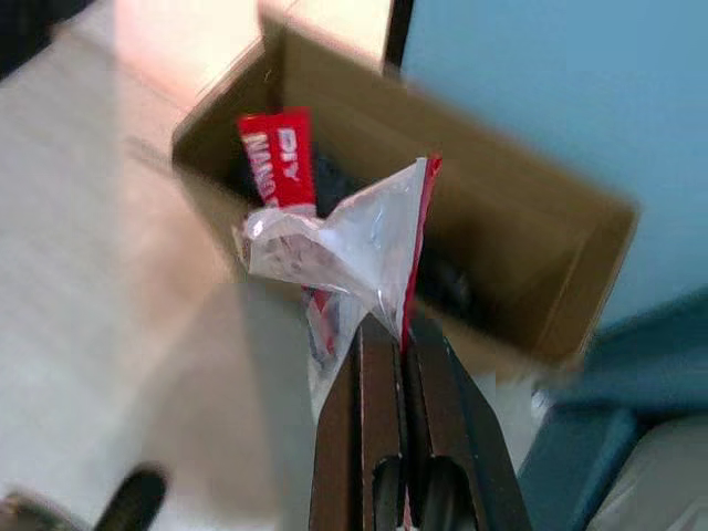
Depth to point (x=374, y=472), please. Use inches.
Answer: 2.6in.
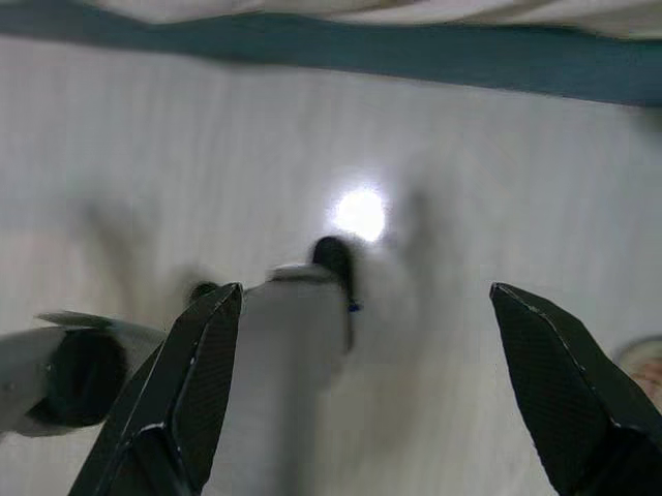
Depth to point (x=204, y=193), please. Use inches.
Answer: 26.9in.
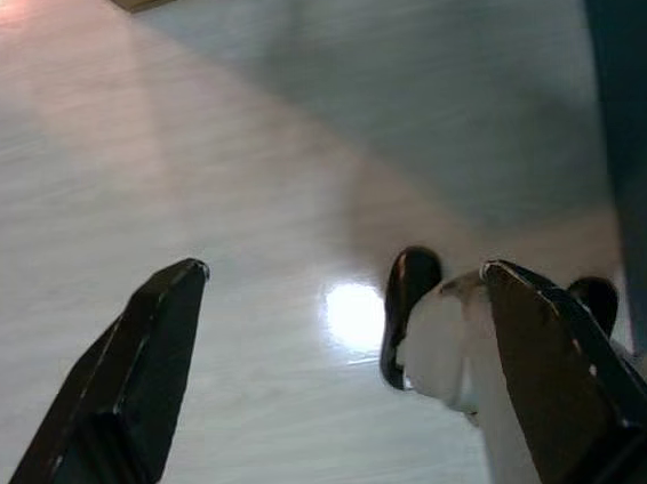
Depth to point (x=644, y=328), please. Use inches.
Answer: 23.2in.
